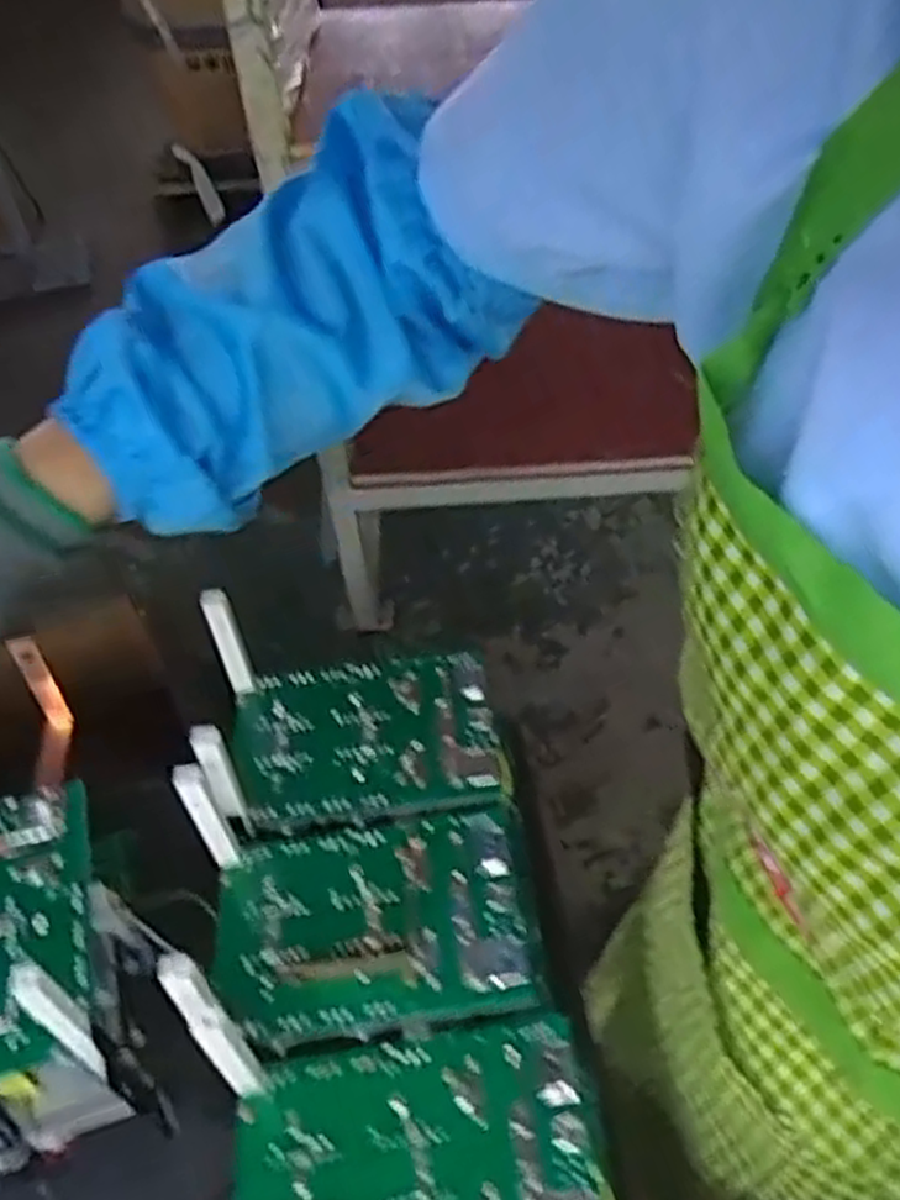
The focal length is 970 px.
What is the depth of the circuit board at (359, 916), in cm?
52.8
